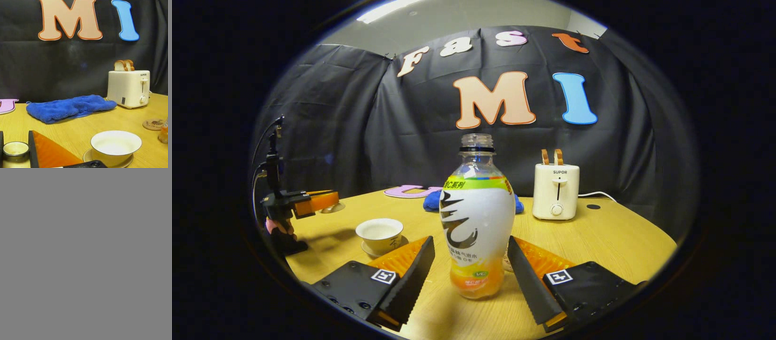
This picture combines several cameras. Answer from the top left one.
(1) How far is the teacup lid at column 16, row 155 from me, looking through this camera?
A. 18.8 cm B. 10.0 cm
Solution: B
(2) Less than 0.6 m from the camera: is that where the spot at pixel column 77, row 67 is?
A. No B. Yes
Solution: A
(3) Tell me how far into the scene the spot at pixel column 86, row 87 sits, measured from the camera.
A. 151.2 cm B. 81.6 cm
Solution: B
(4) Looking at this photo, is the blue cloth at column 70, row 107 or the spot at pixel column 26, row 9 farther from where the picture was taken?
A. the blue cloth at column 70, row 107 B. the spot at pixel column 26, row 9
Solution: B
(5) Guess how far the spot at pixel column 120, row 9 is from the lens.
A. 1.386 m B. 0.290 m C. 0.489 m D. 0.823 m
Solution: D
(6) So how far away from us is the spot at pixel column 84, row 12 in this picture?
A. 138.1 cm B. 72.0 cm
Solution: B
